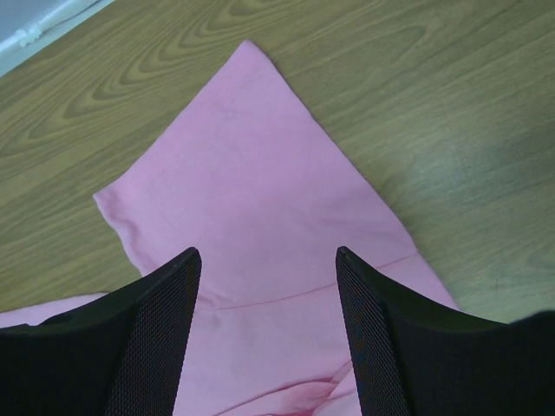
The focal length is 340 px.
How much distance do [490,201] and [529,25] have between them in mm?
106

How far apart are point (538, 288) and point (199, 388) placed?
0.840 ft

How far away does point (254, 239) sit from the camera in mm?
256

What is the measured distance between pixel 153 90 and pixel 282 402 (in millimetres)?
265

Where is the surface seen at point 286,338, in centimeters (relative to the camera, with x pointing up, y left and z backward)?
(-9.6, -0.5, -25.4)

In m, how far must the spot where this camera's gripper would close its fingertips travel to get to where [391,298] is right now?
0.071

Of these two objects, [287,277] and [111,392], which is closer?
[111,392]

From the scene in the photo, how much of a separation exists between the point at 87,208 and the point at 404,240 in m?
0.263

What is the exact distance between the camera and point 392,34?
0.724 feet

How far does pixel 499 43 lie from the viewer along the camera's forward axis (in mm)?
205

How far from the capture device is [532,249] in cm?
20.7

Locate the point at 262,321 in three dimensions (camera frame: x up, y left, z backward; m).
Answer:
(-0.085, 0.013, -0.259)

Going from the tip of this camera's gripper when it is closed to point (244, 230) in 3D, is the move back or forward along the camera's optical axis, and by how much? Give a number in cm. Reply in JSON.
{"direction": "forward", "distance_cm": 10.9}

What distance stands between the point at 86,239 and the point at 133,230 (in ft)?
0.178

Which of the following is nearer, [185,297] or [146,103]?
[185,297]

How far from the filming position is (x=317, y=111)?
0.237 metres

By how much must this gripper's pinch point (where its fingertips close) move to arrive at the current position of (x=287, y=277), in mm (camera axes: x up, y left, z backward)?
(-30, -12, -102)

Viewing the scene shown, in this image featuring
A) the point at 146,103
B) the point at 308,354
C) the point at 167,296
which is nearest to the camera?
the point at 167,296

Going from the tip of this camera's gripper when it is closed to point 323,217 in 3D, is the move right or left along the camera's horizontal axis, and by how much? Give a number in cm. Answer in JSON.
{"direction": "right", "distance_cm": 3.6}

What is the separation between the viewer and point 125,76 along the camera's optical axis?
278mm

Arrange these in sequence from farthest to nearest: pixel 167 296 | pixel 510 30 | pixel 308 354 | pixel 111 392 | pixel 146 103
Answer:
1. pixel 146 103
2. pixel 308 354
3. pixel 510 30
4. pixel 167 296
5. pixel 111 392

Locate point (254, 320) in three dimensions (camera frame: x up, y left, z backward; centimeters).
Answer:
(-8.5, 1.9, -26.1)

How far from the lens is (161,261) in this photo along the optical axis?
27.9cm

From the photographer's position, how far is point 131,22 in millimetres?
273

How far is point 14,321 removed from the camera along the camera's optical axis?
12.97 inches

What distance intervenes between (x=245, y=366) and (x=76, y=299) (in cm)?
16.9
